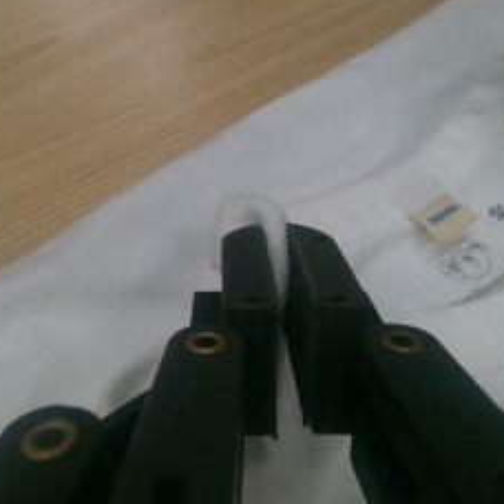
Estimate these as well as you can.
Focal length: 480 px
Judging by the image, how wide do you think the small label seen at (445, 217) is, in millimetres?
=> Around 11 mm
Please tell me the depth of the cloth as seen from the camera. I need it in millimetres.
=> Around 152 mm
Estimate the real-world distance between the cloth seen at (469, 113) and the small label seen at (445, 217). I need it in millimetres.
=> Around 42 mm
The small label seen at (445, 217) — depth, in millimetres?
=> Around 134 mm
